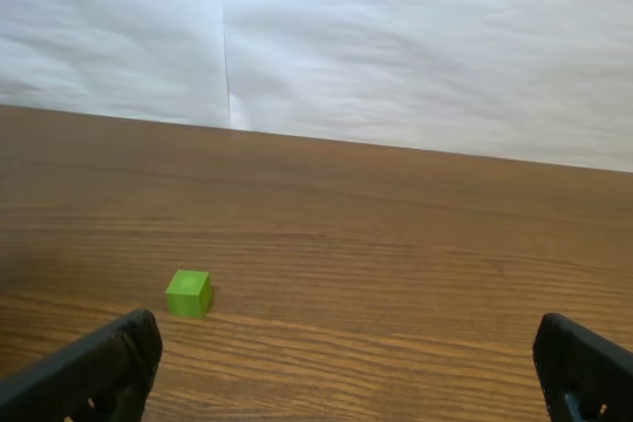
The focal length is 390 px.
How much further along its pointing direction must the tool tip go to reach the level of the green cube at 189,293?
A: 108mm
B: 158mm
C: 74mm
D: 50mm
B

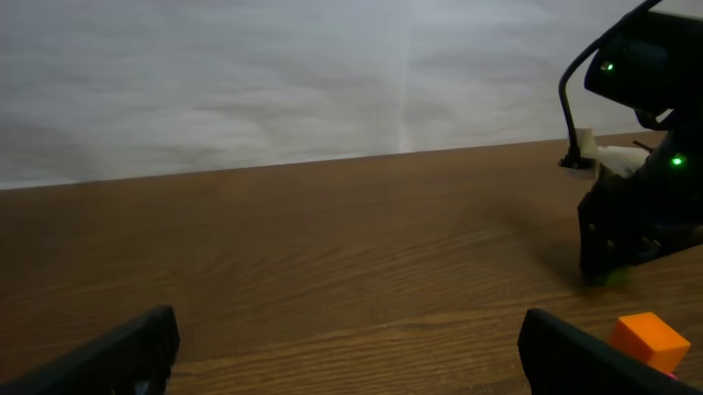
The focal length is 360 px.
How much further along its pointing direction must the tool tip go to reach the level of the orange cube at 643,338?
A: 55mm
B: 97mm
C: 173mm
D: 31mm
B

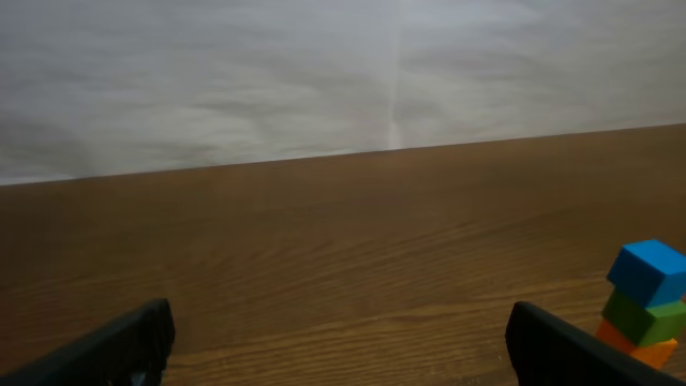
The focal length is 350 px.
How much further along its pointing direction must the tool tip go to reach the level of the orange cube at 654,354?
A: 47mm
B: 34mm
C: 93mm
D: 66mm
C

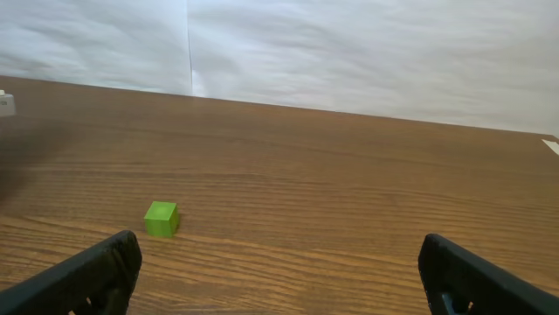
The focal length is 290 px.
How much further along its pointing direction must the tool tip go to reach the level of the green cube at 162,215?
A: 163mm
B: 107mm
A

